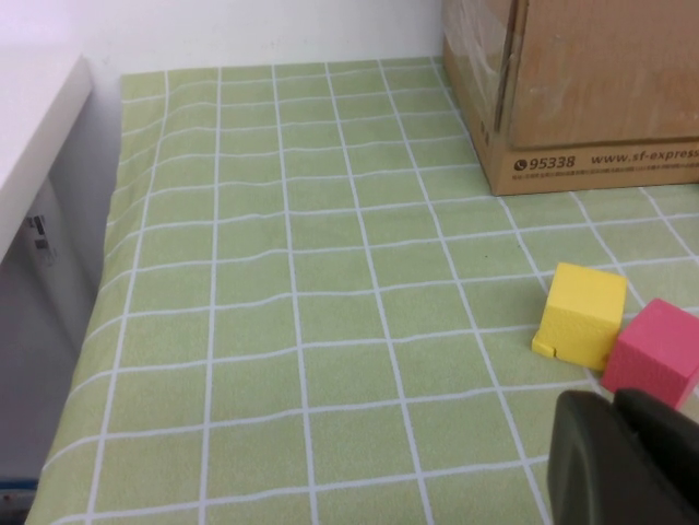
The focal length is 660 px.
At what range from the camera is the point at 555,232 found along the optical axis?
44.1 centimetres

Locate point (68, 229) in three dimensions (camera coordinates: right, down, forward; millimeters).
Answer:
(-302, -46, 724)

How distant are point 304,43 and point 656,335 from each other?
0.442 meters

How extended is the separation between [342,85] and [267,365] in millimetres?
336

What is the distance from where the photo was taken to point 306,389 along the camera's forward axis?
34.8 cm

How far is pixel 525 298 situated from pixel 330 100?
0.285 metres

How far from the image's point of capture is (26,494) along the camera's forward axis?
1116 mm

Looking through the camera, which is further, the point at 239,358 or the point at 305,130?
the point at 305,130

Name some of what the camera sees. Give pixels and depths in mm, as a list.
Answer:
- desk [274,329]: 381 mm
- yellow cube [581,313]: 337 mm

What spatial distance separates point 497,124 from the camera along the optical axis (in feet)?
1.464

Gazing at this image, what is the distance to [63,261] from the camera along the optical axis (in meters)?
0.699

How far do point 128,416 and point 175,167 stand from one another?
23.3 cm

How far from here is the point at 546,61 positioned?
0.398 meters

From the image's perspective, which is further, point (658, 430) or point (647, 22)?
point (647, 22)

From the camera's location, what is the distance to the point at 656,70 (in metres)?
0.406

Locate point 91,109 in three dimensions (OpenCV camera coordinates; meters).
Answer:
(-0.253, -0.161, 0.660)

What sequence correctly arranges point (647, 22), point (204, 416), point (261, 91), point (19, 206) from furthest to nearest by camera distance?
point (261, 91)
point (19, 206)
point (647, 22)
point (204, 416)

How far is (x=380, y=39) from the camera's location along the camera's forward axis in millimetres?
637
